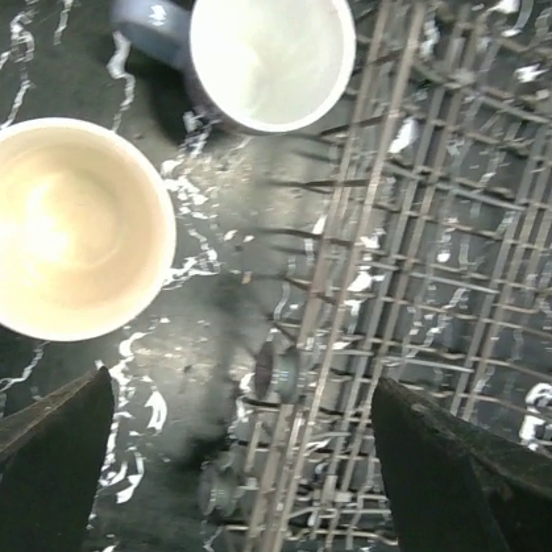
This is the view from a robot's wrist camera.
Is the tan cup closer to the image's right edge than to its left edge?
No
If the tan cup were moved to the opposite side of the gripper, would it then be to the right of the gripper from the camera's view?
Yes
